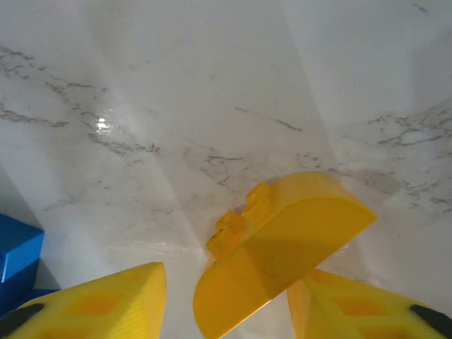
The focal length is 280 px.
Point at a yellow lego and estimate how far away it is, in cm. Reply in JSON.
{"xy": [297, 220], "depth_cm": 7.8}
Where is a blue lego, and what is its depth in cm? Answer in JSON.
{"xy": [21, 239], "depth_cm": 11.4}
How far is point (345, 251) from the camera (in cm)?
10.8
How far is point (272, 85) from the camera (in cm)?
9.8
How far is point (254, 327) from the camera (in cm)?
12.0
